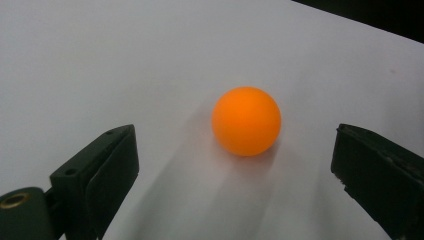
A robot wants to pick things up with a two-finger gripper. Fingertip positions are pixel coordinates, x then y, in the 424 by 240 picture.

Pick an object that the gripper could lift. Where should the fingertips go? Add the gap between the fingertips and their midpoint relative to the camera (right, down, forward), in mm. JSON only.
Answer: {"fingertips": [[190, 135], [288, 138]], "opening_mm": 62, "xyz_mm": [17, 10, 134]}

